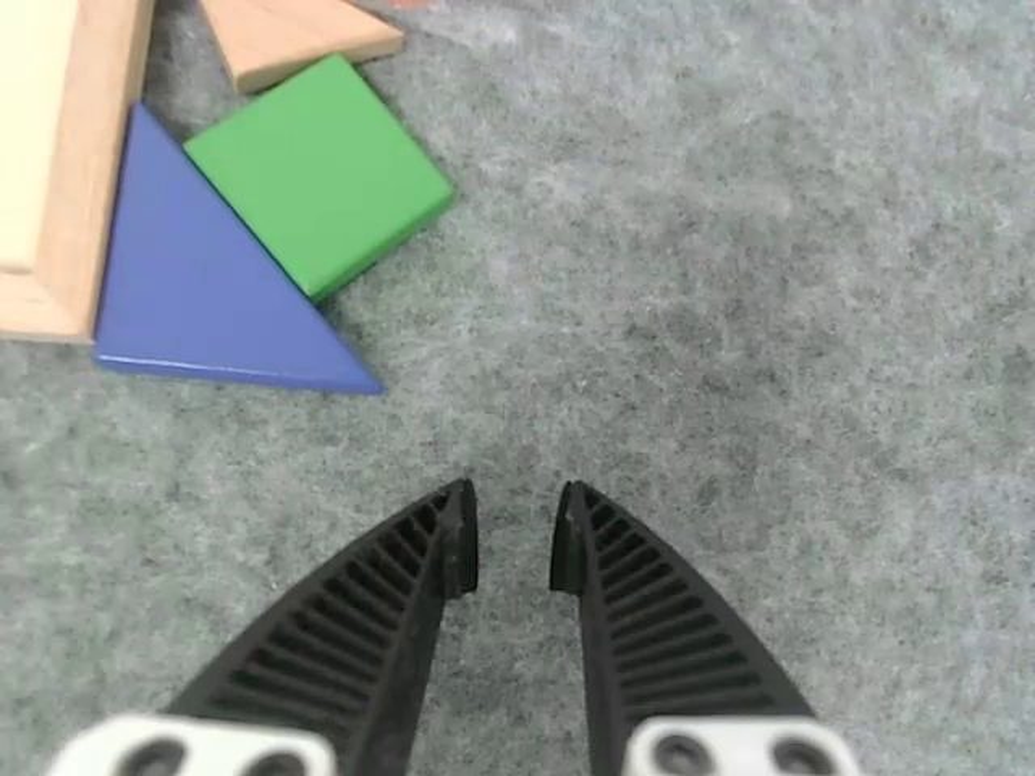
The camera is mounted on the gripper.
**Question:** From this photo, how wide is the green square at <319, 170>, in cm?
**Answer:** Roughly 3.5 cm.

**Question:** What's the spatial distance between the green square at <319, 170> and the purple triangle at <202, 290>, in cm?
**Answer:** Roughly 3.1 cm.

